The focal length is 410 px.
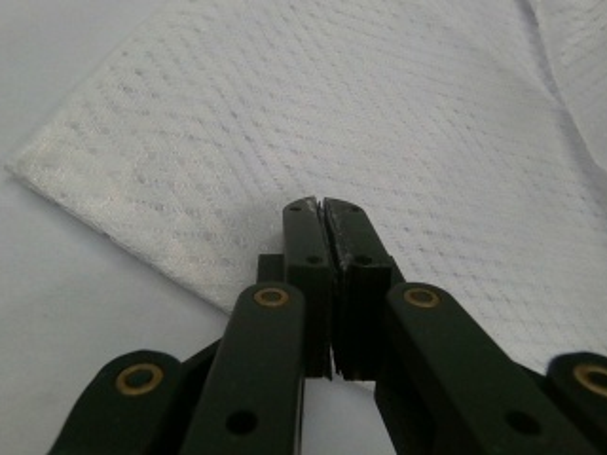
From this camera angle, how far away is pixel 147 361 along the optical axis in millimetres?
60

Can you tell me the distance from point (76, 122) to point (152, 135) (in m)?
0.02

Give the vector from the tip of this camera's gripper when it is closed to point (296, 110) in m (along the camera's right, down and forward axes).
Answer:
(-0.005, -0.038, 0.017)

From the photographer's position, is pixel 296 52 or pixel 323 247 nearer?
pixel 323 247

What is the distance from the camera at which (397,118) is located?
0.466 ft

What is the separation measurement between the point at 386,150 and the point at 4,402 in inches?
4.76

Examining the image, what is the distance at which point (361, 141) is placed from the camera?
13.4 centimetres

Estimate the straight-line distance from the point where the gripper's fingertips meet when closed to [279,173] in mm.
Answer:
22

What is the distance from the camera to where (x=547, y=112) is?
0.565 ft

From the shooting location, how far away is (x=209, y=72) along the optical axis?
122 millimetres

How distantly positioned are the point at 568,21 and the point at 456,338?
202mm

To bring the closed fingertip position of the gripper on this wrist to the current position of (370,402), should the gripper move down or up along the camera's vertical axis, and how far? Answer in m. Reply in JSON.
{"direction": "down", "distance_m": 0.043}

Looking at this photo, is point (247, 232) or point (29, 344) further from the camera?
point (247, 232)

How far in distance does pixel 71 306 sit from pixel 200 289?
29mm

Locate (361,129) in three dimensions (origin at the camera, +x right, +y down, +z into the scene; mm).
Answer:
(19, -32, 135)

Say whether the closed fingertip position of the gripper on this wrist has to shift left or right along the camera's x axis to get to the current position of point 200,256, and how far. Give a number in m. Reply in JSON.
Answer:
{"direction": "left", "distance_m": 0.029}

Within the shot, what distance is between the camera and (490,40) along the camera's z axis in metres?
0.17

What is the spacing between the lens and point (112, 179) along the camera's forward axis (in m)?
0.10

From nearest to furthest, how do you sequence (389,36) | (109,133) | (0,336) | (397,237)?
1. (0,336)
2. (109,133)
3. (397,237)
4. (389,36)

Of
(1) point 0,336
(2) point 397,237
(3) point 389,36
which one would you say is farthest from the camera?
(3) point 389,36

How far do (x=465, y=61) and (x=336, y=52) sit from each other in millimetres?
57

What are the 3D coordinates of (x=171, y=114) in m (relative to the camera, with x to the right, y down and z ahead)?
(-0.037, -0.032, 0.113)

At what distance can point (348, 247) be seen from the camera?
8.3 centimetres

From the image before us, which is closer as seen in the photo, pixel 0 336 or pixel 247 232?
pixel 0 336

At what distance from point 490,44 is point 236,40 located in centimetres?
10.9

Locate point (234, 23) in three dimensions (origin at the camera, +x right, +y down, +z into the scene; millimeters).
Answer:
(-22, -65, 130)

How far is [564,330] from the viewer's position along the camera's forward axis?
139 millimetres
